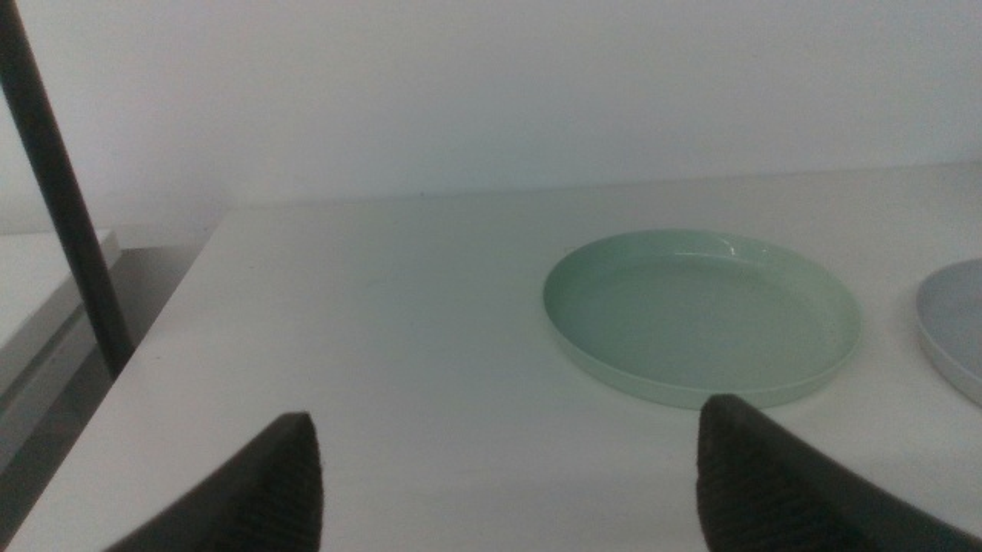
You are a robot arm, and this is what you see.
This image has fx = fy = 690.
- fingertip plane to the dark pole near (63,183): 27 cm
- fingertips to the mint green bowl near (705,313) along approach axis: 29 cm
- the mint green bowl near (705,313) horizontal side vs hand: right
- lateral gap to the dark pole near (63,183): 23 cm to the left
